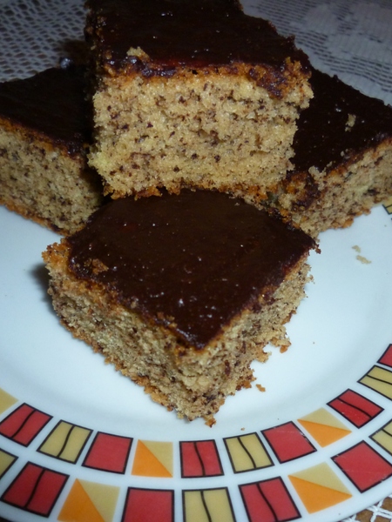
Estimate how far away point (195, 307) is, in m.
0.150
